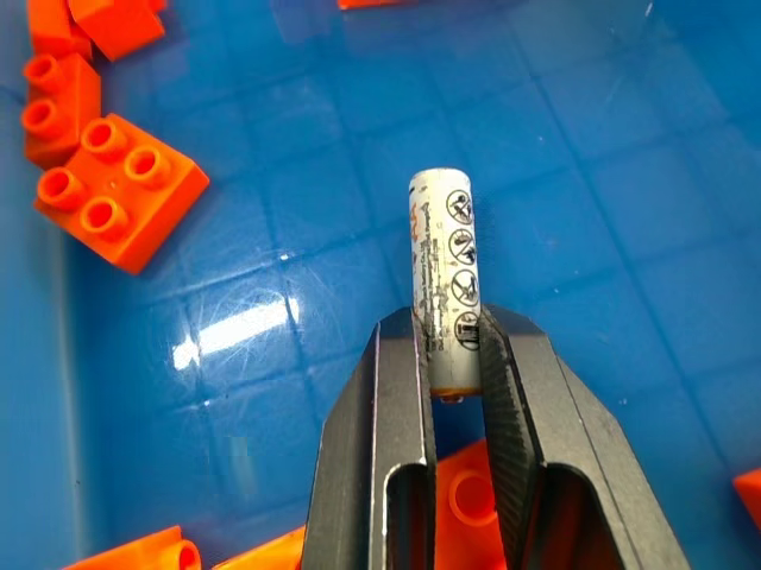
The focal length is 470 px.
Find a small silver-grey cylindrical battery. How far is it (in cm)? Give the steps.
Position in the image: (445, 261)
Endpoints: (441, 168), (449, 395)
Apparent span = √((449 - 441)² + (395 - 168)²) = 227 px
Actual span ≈ 4.9 cm
Distance = focal length · actual span / apparent span = 470 · 4.9 / 227 = 10.1 cm
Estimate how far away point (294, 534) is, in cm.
9.0
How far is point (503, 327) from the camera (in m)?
0.084
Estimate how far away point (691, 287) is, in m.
0.106
